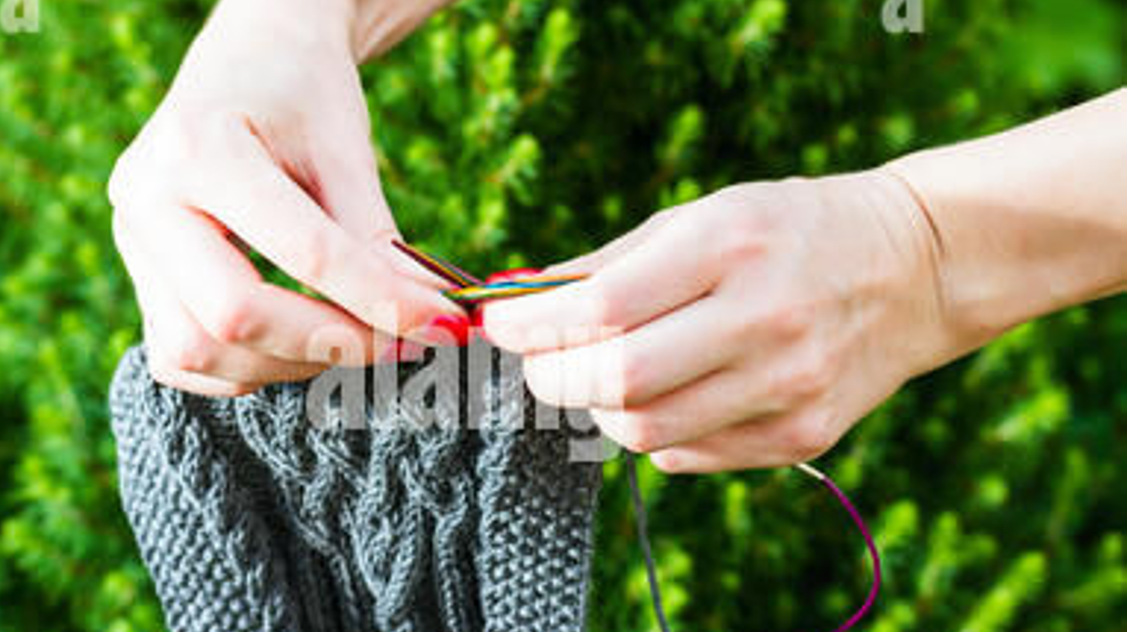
Give the depth of the knitted scarf relative to the camera.
A) 0.712 metres
B) 0.486 metres
A
Any idea how far the knitting needle near (436, 266) is from the knitted scarf near (369, 595)?
A) 0.311 metres
B) 0.148 metres
C) 0.650 metres
B
